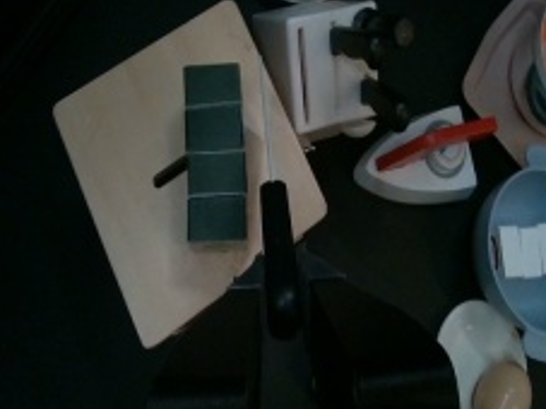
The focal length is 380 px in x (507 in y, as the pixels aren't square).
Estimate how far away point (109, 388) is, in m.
0.34
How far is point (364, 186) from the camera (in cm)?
38.1
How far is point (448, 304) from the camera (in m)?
0.38
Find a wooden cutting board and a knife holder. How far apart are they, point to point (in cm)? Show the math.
Wooden cutting board: pixel (121, 143), depth ≈ 26.2 cm
Knife holder: pixel (328, 58), depth ≈ 27.6 cm
Difference across the image ≈ 15.4 cm
Depth difference = 27.6 − 26.2 = 1.4 cm
Straight-line distance = √(difference across the image² + depth difference²) = √(15.4² + 1.4²) = 15.5 cm
